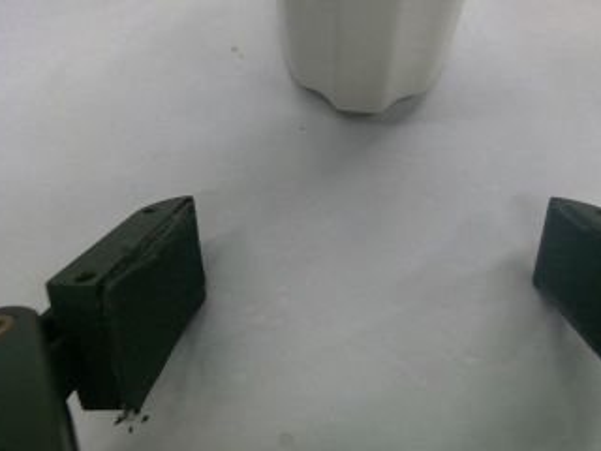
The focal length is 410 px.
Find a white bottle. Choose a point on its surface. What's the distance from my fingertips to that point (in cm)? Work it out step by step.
Where the fingertips would meet: at (380, 233), depth ≈ 11.2 cm
White bottle: at (367, 46), depth ≈ 9.9 cm
Forward = object depth - fingertip depth = 9.9 - 11.2 = -1.3 cm
Right of the fingertips ≈ -0.4 cm
Down from the fingertips ≈ -4.6 cm
Distance = √(forward² + right² + down²) = √((-1.3)² + (-0.4)² + (-4.6)²) = 4.8 cm
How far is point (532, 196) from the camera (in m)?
0.113
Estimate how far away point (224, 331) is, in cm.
9.7
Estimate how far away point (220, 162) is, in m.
0.116
